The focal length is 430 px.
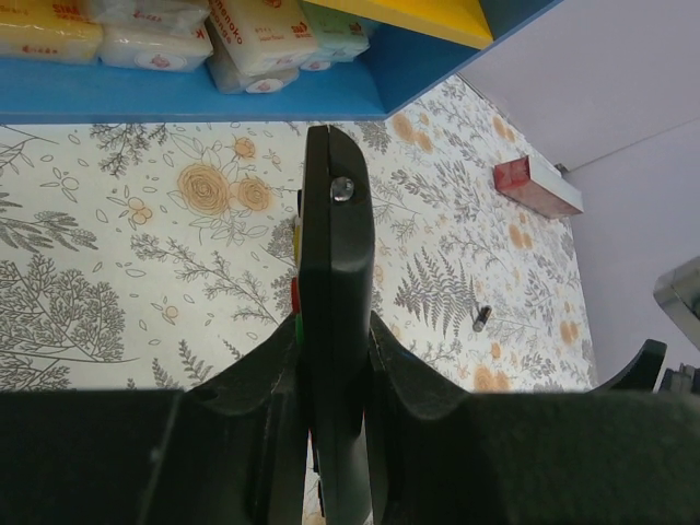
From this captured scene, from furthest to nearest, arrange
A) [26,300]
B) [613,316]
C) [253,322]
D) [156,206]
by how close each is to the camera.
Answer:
[613,316], [253,322], [156,206], [26,300]

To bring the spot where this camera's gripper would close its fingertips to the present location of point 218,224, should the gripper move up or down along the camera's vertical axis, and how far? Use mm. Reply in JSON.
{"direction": "up", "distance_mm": 48}

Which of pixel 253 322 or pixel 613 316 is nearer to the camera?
pixel 253 322

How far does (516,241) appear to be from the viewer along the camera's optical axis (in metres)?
0.643

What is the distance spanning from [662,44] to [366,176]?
79.5cm

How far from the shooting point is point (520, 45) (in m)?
0.648

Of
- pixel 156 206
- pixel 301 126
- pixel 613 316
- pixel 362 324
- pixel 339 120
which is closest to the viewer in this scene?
pixel 362 324

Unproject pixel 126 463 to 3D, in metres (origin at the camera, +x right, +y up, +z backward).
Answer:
(-0.016, -0.014, -0.031)

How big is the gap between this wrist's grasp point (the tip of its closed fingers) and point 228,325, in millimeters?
161

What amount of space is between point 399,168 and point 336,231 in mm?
423

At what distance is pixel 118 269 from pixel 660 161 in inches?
36.78

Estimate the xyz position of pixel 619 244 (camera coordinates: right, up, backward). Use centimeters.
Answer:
(53.1, 4.2, -81.0)

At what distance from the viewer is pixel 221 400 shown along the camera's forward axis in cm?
7.0

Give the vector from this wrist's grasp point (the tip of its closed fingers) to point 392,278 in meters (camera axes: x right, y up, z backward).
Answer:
(0.051, 0.006, -0.271)

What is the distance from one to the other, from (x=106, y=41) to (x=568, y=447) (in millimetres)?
302

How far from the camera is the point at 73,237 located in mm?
240

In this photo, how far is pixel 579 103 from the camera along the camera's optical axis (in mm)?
752

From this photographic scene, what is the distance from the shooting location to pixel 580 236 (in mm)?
871

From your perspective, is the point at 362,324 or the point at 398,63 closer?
the point at 362,324

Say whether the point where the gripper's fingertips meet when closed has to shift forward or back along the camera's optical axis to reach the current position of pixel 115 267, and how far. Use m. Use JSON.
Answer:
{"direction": "forward", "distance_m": 0.102}

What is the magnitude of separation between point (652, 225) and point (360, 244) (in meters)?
0.904

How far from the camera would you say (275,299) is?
321mm

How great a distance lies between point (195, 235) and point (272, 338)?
0.657 ft

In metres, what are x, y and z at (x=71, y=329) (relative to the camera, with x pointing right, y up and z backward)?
(-0.145, -0.034, -0.228)

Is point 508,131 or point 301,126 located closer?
point 301,126

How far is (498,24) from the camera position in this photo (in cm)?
37.4

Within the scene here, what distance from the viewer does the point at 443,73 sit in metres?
0.417
